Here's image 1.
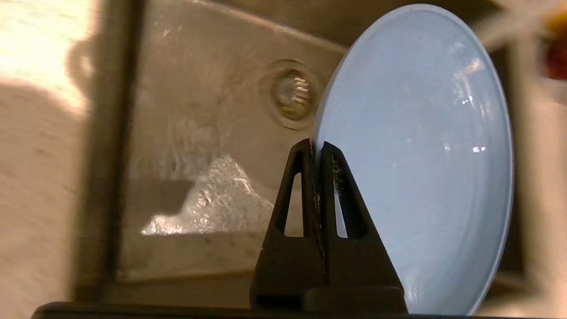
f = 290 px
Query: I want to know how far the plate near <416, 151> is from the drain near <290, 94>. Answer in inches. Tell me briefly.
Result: Looks like 12.0 inches.
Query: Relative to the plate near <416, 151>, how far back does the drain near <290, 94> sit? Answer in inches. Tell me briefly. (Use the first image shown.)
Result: 10.9 inches.
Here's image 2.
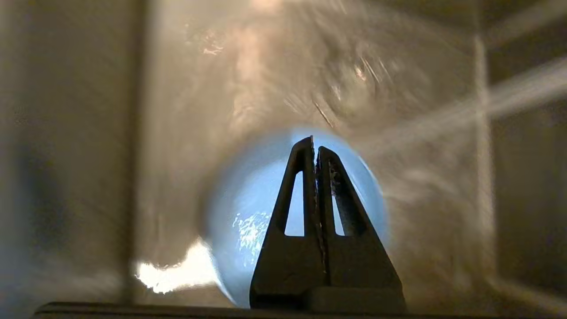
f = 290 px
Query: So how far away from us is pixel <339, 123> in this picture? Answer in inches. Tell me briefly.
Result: 13.9 inches.
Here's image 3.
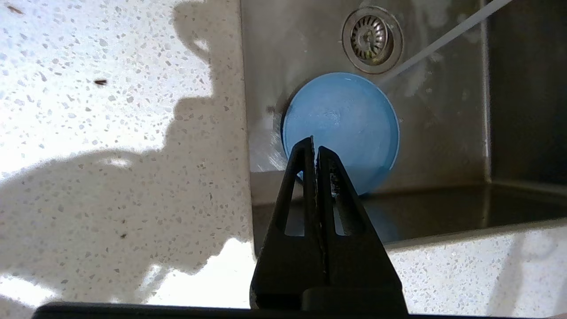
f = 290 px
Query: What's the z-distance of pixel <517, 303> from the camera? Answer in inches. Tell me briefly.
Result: Maybe 11.8 inches.
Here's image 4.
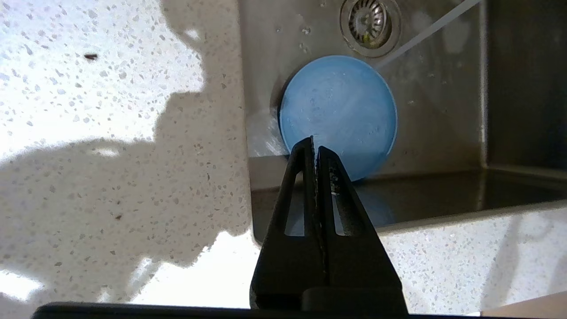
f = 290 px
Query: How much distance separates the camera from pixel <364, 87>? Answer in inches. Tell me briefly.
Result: It's 18.4 inches away.
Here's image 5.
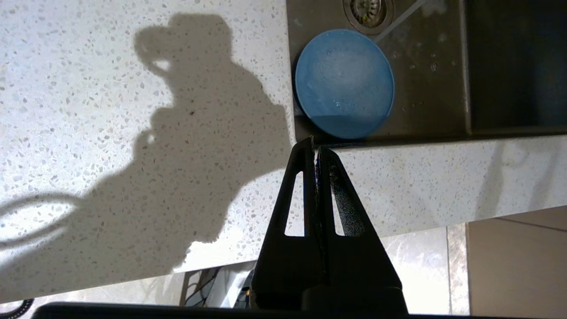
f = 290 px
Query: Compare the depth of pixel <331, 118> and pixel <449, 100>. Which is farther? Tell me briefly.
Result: Pixel <449, 100>, I'd say.
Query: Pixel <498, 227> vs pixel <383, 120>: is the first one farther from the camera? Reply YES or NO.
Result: YES
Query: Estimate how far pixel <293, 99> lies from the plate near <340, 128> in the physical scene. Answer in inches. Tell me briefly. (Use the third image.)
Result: Straight line: 3.6 inches.
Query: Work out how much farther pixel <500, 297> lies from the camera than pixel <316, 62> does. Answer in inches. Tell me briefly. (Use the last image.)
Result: Just about 29.5 inches.
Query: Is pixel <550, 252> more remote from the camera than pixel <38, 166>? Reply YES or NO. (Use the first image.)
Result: YES
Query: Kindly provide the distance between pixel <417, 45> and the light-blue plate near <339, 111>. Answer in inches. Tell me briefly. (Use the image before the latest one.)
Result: I'd say 8.0 inches.
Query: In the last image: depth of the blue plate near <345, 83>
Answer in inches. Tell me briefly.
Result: Somewhere near 20.8 inches.
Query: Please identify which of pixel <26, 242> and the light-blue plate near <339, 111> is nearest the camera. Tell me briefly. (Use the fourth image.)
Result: pixel <26, 242>
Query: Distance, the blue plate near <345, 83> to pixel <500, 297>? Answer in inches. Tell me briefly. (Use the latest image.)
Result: Close to 52.5 inches.
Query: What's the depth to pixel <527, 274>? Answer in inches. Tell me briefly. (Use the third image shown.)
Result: It's about 11.9 inches away.
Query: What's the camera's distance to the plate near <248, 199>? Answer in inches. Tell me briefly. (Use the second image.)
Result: Around 11.4 inches.
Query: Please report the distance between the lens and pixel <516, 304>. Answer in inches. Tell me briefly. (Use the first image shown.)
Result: That's 14.2 inches.
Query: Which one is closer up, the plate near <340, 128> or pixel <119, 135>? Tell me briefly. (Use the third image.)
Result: Closer: pixel <119, 135>
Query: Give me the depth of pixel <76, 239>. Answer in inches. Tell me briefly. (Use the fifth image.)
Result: Around 9.0 inches.
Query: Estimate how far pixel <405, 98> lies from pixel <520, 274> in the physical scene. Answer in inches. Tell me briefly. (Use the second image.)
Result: About 11.0 inches apart.
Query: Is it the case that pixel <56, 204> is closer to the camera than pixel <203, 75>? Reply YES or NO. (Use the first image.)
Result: YES
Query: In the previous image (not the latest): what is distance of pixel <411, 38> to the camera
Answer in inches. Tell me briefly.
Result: It's about 20.1 inches away.
